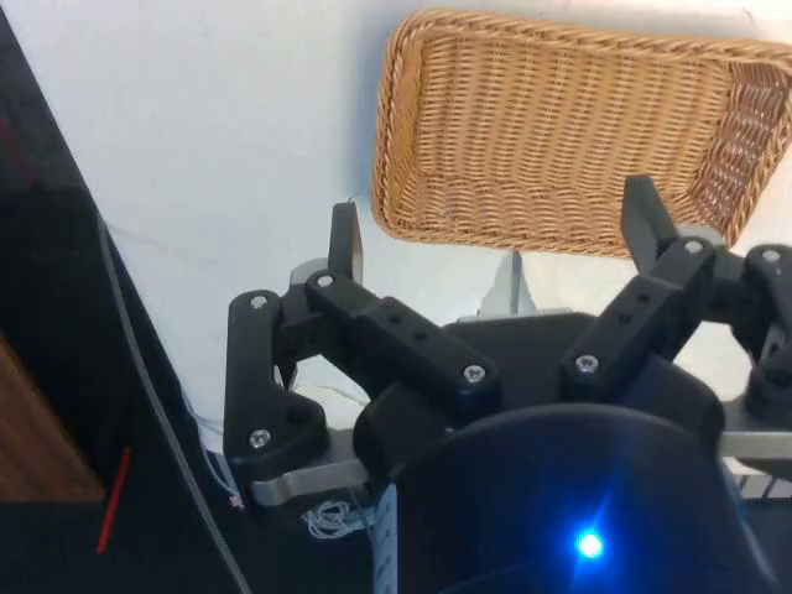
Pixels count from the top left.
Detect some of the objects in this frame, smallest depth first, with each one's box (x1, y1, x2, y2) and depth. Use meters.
- brown wicker basket: [372, 10, 792, 255]; 0.600 m
- brown wooden board: [0, 335, 104, 502]; 1.598 m

